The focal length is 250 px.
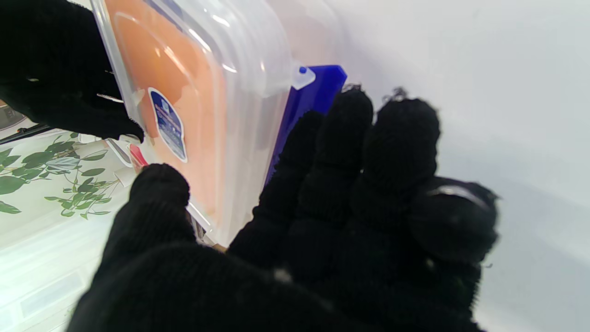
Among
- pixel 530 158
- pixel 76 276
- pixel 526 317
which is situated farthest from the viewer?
pixel 76 276

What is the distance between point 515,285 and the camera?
140mm

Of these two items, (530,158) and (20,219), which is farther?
(20,219)

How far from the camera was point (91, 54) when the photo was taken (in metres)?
0.191

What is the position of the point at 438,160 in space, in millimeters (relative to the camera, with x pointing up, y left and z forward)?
(2, -77, 135)

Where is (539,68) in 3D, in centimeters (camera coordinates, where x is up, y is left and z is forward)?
(3.6, -9.3, 9.4)

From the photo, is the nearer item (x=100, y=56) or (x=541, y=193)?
(x=541, y=193)

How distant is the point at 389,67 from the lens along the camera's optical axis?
12.9 centimetres

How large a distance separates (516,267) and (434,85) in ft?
0.359

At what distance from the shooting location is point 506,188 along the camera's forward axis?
0.121 metres

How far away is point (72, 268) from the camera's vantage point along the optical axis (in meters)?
0.542

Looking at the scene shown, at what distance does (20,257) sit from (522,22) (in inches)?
34.40

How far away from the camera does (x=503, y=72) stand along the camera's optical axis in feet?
0.333

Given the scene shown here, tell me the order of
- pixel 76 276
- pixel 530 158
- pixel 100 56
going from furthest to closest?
pixel 76 276 → pixel 100 56 → pixel 530 158

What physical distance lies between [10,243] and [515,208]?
0.908 m

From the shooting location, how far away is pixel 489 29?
9.8 cm

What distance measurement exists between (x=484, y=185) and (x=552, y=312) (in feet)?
0.273

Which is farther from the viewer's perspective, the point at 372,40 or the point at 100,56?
the point at 100,56

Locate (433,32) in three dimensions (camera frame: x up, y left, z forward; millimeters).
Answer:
(58, -61, 110)

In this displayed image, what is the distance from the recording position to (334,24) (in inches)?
5.39

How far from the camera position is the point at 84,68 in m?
0.191

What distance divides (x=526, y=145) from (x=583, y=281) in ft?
0.245
